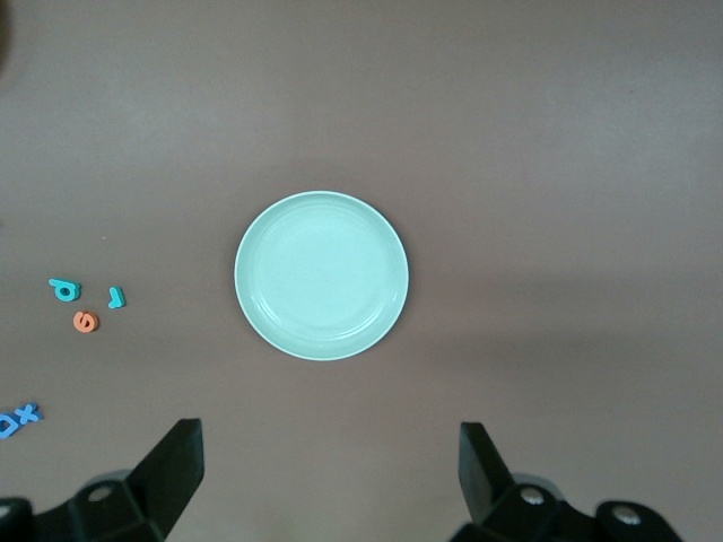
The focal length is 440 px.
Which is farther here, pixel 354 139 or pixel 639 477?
pixel 639 477

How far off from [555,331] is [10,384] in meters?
0.695

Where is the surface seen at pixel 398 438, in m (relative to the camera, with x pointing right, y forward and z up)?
(0.044, 0.569, -0.217)

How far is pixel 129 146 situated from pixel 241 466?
0.426 meters

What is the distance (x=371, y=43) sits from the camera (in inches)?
18.71

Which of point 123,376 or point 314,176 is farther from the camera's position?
point 123,376

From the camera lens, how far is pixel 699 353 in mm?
544

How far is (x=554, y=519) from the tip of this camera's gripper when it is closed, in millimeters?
85

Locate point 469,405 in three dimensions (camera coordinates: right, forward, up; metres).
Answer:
(0.135, 0.559, -0.171)

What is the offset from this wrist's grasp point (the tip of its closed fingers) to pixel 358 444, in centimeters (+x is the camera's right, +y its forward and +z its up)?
(0.3, 40.8, -16.5)

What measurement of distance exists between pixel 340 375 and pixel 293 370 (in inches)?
2.36

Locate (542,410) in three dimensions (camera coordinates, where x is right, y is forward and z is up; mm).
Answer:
(230, 560, -177)

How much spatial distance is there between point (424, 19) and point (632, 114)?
0.841 ft

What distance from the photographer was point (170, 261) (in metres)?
0.524

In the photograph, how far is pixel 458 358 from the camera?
54.6 cm

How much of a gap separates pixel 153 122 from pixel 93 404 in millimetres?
367

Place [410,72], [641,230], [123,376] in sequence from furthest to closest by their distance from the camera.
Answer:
1. [123,376]
2. [641,230]
3. [410,72]

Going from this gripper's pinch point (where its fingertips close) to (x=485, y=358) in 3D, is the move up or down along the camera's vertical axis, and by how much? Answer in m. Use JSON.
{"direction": "down", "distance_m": 0.048}

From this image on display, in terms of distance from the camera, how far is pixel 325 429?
22.34 inches

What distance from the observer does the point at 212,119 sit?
49.1 cm

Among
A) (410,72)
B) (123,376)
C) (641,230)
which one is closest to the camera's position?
(410,72)

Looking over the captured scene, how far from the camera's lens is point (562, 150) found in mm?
497

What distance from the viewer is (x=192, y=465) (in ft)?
0.466

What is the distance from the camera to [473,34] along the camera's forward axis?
1.552 ft

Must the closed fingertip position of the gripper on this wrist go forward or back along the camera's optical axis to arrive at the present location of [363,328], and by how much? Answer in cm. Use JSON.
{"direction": "forward", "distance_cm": 36.4}

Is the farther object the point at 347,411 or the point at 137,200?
the point at 347,411

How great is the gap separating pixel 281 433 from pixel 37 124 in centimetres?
46.7
